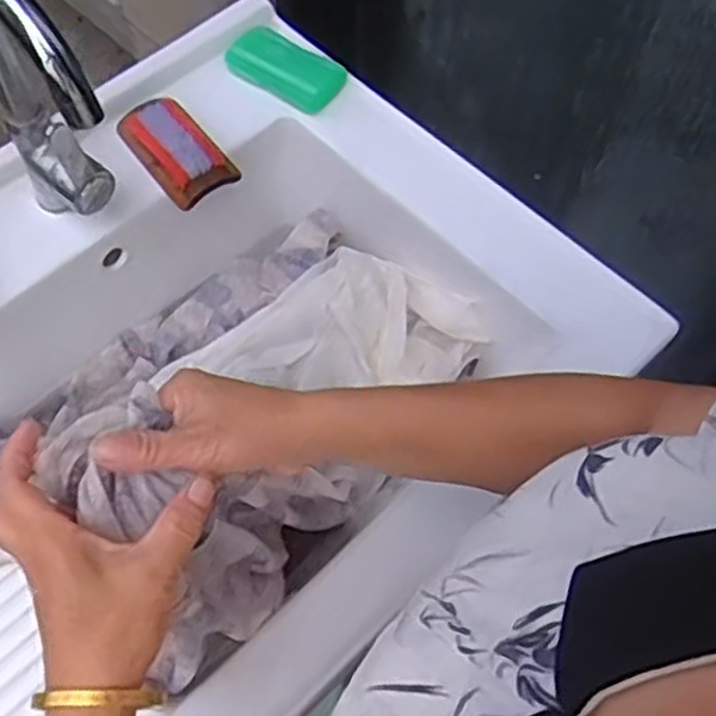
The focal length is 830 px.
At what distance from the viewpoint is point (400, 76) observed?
3.070 feet

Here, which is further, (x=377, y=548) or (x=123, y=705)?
(x=377, y=548)

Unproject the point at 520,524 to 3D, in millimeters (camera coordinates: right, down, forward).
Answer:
(66, 67, 342)

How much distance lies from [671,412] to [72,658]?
314mm

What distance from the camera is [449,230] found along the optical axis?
672mm

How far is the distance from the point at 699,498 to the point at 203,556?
11.50 inches

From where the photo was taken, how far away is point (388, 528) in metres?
0.577

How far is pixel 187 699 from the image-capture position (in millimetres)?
545

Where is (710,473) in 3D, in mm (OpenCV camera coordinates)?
(118, 38, 282)

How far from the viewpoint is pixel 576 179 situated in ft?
2.685

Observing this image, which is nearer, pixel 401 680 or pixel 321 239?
pixel 401 680

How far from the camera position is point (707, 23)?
2.053 ft

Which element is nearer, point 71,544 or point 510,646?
point 510,646

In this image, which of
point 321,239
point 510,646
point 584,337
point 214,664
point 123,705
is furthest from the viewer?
point 321,239

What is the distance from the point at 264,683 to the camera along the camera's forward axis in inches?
21.88

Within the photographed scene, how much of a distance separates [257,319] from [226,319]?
0.052m

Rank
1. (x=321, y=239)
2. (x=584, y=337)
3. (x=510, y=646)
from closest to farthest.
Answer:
(x=510, y=646)
(x=584, y=337)
(x=321, y=239)

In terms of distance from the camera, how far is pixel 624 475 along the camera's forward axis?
1.027ft

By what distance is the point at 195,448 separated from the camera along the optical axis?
1.445ft

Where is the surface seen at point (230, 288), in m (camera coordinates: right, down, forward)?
(-0.118, -0.065, 0.769)

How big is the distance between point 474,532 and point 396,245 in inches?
16.12

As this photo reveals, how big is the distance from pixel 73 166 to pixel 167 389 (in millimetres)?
240

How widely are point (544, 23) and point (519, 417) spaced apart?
0.431m
